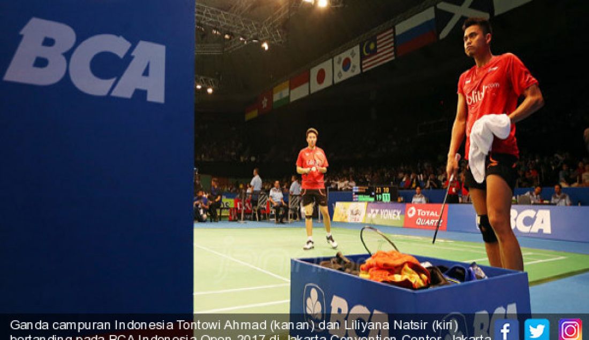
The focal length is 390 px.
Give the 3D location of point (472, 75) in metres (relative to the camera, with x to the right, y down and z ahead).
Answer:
(1.38, -0.73, 3.01)

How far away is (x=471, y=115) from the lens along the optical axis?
296 cm

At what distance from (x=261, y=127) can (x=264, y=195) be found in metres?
16.0

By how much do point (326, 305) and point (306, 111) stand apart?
25.0 metres

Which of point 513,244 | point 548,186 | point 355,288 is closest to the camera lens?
point 355,288

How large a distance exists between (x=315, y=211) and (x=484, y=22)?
591 inches

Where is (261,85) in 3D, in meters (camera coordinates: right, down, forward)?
(-2.07, -5.25, 24.05)

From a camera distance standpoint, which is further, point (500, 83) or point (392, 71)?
point (392, 71)

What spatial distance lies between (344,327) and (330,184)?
1864 centimetres

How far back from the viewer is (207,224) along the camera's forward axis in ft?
46.1

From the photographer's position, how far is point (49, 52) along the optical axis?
1.30m

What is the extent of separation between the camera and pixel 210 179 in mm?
29797

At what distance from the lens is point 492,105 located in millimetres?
2777

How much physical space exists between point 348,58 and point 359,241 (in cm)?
929

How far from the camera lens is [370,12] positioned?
1513cm

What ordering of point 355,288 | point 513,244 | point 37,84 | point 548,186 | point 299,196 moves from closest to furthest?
1. point 37,84
2. point 355,288
3. point 513,244
4. point 548,186
5. point 299,196

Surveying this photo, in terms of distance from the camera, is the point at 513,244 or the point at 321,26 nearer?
the point at 513,244

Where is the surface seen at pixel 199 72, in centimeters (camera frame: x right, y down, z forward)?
(-591, -608, 2416)

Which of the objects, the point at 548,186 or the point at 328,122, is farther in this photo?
the point at 328,122

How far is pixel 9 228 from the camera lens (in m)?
1.23

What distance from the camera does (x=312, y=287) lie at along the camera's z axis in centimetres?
217

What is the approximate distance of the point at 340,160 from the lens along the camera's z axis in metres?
26.3

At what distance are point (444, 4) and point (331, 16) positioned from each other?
632cm
